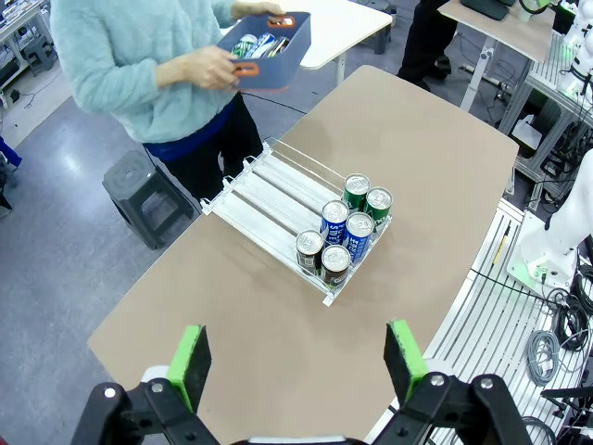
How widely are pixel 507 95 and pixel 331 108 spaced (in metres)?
2.29

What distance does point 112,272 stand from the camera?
5.545 ft

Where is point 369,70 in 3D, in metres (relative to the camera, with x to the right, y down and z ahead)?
(0.244, -0.524, 1.031)

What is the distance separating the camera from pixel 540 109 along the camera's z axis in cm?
167.9

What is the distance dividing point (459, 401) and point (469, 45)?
3594mm

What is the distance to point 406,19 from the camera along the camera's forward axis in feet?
9.60

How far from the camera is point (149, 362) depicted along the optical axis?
0.63 metres

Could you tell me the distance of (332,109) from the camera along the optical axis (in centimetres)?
94.2

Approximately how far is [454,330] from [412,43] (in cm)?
190.5

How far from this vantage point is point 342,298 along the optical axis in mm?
683

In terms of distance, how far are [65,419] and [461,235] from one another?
6.572ft

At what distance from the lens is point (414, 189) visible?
0.80m

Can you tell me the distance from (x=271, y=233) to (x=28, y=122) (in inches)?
129.93

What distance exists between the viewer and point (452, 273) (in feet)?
2.28

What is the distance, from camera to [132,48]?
60.3cm

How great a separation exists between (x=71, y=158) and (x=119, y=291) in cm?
128.0

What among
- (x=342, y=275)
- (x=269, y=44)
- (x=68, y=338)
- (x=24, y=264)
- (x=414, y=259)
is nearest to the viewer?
(x=342, y=275)

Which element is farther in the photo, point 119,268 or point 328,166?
point 119,268

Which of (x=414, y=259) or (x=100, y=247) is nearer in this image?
(x=414, y=259)

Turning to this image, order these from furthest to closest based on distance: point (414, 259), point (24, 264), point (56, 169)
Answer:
point (56, 169) → point (24, 264) → point (414, 259)

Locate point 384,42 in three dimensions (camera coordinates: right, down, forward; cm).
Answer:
(75.4, -159.0, 253.1)

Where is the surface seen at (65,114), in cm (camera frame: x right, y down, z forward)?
(-212.6, -101.8, 241.9)

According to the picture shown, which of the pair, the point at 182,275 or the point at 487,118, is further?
the point at 487,118
